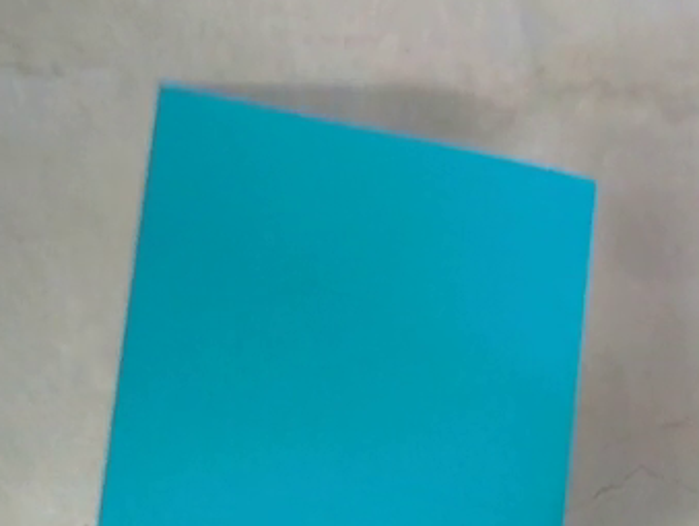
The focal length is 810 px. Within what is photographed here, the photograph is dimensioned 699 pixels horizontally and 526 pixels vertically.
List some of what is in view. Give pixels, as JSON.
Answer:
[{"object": "flat paper", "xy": [351, 366]}]

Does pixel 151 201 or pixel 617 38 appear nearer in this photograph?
pixel 151 201

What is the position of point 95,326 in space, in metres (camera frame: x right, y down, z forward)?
(-0.045, 0.012, 0.148)

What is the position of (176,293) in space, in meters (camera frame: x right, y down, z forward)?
(-0.032, 0.006, 0.155)

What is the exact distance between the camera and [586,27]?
0.24 metres

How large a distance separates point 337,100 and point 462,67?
4.3cm

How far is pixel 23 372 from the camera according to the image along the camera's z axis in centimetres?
14.0

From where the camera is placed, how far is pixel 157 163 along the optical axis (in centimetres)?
15.5

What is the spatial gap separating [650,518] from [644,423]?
3.3 centimetres

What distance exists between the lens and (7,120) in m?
0.14

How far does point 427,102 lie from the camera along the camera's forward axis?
20.1cm

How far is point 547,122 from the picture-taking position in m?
0.23

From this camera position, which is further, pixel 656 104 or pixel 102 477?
pixel 656 104

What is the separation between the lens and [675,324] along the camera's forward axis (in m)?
0.27

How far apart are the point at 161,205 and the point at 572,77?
13.6 centimetres

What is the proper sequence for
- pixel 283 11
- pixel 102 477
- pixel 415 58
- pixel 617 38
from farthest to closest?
pixel 617 38
pixel 415 58
pixel 283 11
pixel 102 477

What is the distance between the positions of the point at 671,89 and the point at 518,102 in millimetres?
81

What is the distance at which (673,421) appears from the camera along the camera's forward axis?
0.879 feet
